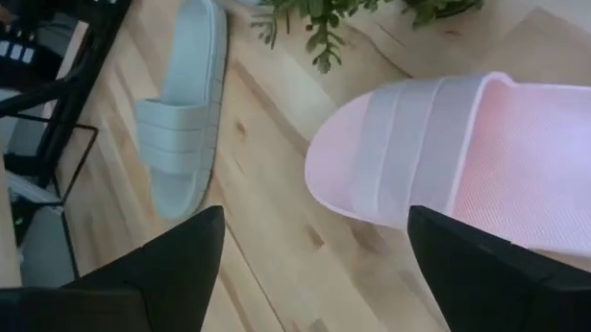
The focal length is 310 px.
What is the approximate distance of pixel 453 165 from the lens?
15.6 centimetres

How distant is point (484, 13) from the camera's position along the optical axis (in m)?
0.209

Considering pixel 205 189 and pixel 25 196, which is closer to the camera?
pixel 205 189

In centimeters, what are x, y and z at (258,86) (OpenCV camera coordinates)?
(-3.9, -8.4, 33.0)

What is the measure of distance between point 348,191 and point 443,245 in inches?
5.69

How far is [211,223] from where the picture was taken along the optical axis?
0.303 ft

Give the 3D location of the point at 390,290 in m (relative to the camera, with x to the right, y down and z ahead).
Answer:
(0.071, 0.092, 0.231)

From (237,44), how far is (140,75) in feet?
0.724

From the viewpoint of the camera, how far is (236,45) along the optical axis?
35.5 cm

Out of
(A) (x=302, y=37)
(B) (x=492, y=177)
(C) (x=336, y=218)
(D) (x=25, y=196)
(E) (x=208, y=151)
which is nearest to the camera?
(B) (x=492, y=177)

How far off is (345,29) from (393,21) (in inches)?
1.70

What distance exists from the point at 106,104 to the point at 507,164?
0.606m

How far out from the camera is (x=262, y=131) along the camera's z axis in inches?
12.66

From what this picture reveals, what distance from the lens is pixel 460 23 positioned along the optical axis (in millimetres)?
217

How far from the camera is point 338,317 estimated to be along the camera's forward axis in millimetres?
254

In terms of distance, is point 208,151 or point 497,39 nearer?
point 497,39

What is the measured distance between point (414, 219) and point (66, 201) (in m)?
0.732

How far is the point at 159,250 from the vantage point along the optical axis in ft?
0.242

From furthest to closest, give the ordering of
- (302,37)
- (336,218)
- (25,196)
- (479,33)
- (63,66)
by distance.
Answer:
(63,66)
(25,196)
(302,37)
(336,218)
(479,33)

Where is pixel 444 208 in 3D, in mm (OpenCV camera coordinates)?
(74, 21, 155)

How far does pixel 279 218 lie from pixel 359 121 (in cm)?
12.7

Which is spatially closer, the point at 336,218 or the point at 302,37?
the point at 336,218

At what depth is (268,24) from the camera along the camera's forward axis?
12.89 inches
